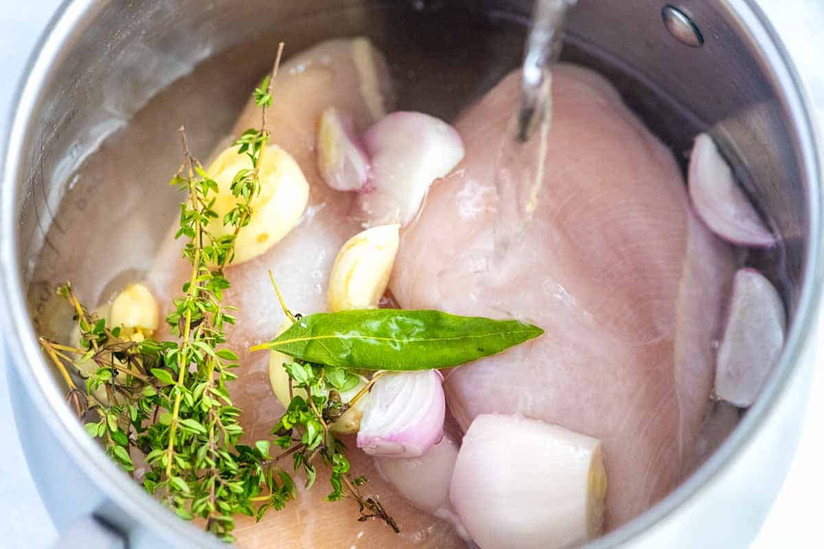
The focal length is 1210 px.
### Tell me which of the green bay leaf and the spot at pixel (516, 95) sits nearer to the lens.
the green bay leaf

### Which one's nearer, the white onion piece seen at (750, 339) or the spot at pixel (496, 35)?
the white onion piece seen at (750, 339)

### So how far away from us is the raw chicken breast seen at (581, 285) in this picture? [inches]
about 16.2 inches

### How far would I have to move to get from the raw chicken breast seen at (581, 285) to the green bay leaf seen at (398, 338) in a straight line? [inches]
about 2.7 inches

